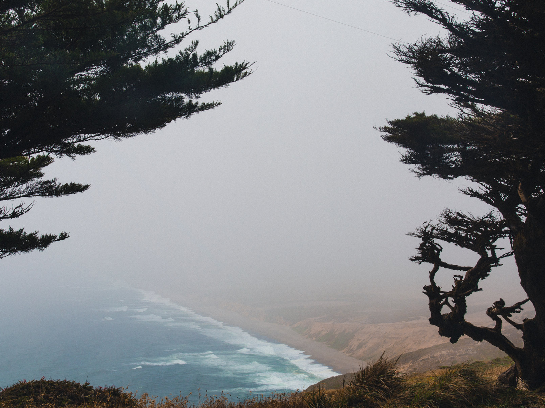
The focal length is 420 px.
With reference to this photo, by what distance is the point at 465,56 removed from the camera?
6267mm

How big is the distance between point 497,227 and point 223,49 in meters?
5.62

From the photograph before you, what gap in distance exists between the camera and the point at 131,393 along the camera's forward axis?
654 cm

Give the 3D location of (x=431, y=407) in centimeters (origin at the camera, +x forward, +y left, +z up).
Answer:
(548, -191, -251)

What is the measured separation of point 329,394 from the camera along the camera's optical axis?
239 inches

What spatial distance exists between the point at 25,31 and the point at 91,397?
5449 mm

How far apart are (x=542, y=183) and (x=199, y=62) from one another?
5.38 metres

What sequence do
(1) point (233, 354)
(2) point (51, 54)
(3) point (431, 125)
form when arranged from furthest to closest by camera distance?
(1) point (233, 354)
(3) point (431, 125)
(2) point (51, 54)

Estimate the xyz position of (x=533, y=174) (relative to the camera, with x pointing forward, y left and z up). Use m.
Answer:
(6.63, -3.72, 0.43)

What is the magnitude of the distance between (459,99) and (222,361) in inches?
1912

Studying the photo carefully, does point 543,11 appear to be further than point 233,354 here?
No

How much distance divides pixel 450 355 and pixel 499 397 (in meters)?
23.4

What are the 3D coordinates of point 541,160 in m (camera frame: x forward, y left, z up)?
(6.51, -3.76, 0.62)

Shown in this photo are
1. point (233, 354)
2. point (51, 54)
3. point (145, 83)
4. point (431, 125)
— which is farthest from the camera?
point (233, 354)

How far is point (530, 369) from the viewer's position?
6.83m

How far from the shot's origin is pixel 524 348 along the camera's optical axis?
722cm

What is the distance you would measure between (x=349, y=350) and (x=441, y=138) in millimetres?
40960

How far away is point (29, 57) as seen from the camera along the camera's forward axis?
4.47 metres

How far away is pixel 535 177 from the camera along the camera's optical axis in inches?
262

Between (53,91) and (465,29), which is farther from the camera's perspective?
(465,29)

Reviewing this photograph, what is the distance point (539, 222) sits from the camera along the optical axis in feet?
21.4

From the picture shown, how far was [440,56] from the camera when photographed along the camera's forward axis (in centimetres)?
642

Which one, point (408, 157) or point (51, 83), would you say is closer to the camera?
point (51, 83)
